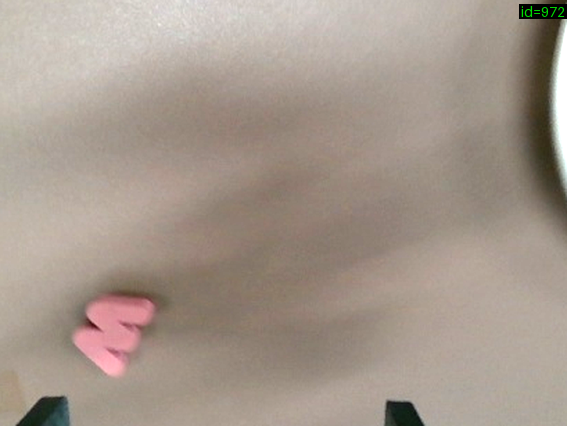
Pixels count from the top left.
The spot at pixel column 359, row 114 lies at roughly twenty-one centimetres from the camera.
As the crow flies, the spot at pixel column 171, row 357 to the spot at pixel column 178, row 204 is seven centimetres.
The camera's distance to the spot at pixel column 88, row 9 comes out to nineteen centimetres.
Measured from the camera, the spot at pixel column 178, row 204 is twenty-one centimetres away.
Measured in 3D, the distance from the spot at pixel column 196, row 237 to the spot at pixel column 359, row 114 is eight centimetres.
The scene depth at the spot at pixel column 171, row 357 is twenty-three centimetres.
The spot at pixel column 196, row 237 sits twenty-two centimetres from the camera.
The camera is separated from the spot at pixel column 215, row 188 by twenty-one centimetres.
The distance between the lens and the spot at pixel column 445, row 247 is twenty-three centimetres.
